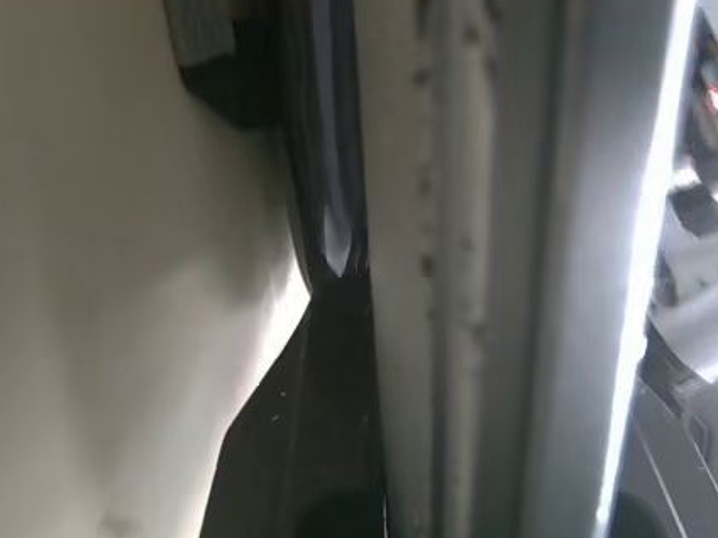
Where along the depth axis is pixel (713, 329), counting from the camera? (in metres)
0.317 meters
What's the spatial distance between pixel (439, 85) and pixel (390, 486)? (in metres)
0.035 meters
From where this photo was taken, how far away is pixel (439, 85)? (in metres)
0.046 meters
